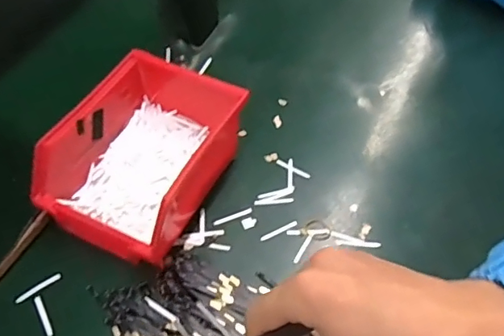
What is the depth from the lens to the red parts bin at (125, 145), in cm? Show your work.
Opposite edges: (190, 70), (77, 237)
Actual size across the line of sight ≈ 15.5 cm
Size in pixels = √((190 - 77)² + (237 - 70)²) = 202 px
Focal length ≈ 500 px
Distance from the camera = focal length × actual size / size in pixels = 500 × 15.5 / 202 = 38.4 cm
